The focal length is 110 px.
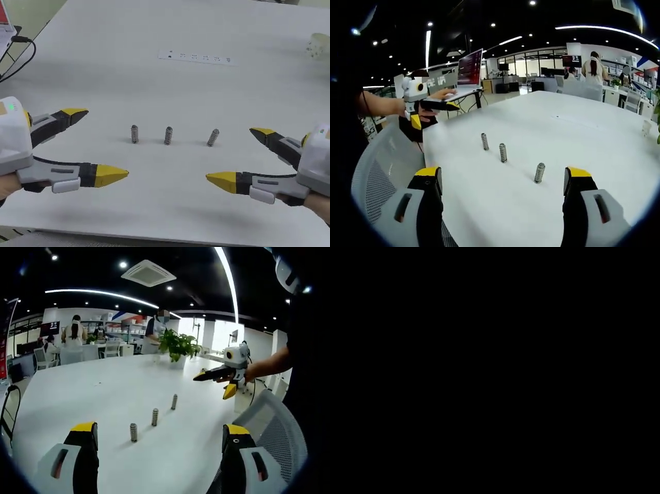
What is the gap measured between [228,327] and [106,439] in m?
5.538

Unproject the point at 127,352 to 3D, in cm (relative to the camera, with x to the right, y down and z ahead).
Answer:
(-108.4, -71.1, 317.0)

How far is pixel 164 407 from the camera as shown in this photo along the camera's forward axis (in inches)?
14.96

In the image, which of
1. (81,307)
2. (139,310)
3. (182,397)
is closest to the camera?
(182,397)

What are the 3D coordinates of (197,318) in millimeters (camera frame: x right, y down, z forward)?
(1830, -3012, 4962)

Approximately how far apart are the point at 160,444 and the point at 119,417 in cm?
14.9

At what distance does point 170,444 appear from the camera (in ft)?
0.745

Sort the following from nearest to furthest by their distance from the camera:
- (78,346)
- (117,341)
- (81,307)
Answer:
(78,346) < (117,341) < (81,307)

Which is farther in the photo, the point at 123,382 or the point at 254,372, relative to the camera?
the point at 123,382

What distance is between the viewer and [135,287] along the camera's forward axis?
9.926 ft

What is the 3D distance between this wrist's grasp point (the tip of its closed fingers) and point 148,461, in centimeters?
13.9

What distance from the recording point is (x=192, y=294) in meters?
3.227

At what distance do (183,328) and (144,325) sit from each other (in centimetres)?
211.1

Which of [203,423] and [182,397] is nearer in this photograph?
[203,423]

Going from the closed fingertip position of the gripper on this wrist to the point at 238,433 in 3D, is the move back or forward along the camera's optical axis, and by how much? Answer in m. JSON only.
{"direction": "back", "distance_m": 0.043}

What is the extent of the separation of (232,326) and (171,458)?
5495 mm

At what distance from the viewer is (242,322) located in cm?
357.0

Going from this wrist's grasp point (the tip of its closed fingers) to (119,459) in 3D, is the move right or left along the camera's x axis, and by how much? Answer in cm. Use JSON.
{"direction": "left", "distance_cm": 9.4}

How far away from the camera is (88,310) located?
364.6 cm

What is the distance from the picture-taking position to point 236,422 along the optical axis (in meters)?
0.300

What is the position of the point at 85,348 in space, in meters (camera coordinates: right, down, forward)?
(-0.820, -0.287, 0.904)

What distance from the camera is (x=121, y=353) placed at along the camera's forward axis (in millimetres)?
3081

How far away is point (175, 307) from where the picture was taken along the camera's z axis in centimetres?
470.4

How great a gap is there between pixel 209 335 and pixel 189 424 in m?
5.387

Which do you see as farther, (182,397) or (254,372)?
(182,397)

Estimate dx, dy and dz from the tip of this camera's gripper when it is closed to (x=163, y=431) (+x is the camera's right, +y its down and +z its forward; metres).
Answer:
(-0.001, 0.094, 0.153)

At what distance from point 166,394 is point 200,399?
15.2cm
